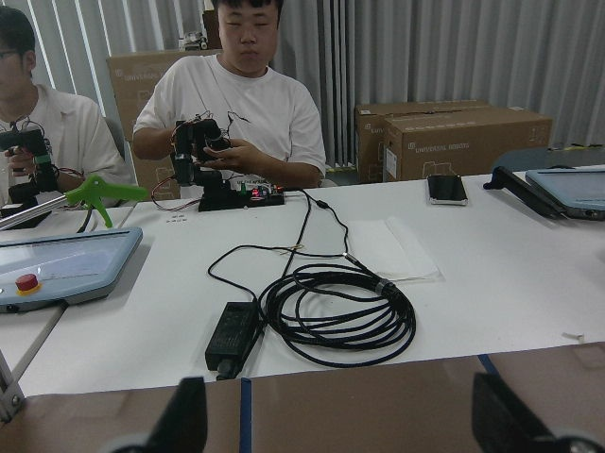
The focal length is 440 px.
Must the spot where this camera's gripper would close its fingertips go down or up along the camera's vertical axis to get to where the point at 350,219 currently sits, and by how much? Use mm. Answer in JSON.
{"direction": "up", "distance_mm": 73}

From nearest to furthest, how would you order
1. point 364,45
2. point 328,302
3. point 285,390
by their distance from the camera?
point 285,390
point 328,302
point 364,45

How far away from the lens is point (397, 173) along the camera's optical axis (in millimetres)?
2634

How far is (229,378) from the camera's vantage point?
51.6 cm

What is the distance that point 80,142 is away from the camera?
4.341ft

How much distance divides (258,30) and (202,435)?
125.1 centimetres

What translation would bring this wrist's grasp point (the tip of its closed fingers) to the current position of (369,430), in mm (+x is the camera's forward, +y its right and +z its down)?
(213, 43, 116)

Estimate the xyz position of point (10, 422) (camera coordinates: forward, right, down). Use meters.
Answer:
(0.394, -0.266, 0.178)

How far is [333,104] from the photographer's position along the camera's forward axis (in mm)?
3174

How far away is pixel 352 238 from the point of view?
840mm

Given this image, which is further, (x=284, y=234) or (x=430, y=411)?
(x=284, y=234)

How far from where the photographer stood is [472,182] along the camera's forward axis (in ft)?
3.48

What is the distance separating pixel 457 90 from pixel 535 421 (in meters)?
3.45

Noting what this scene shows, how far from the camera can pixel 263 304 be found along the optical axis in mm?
657

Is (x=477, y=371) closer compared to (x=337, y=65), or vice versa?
(x=477, y=371)

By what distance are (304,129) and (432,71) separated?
213.8 centimetres

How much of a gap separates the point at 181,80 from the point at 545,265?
1.12 m

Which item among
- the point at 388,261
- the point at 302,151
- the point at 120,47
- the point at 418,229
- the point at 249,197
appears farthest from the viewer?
the point at 120,47

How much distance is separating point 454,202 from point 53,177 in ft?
2.91

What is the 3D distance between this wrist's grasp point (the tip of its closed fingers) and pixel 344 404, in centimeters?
26.1

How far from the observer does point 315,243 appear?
834mm

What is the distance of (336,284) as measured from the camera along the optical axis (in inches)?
27.52

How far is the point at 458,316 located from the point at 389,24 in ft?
9.33

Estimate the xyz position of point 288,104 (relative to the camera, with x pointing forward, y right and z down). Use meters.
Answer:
(1.387, -0.050, -0.386)

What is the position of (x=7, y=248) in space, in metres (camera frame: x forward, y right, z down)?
(0.817, -0.555, 0.041)

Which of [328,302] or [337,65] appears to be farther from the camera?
[337,65]

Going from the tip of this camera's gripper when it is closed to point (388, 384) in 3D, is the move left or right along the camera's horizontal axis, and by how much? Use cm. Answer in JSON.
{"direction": "right", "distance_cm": 6.7}
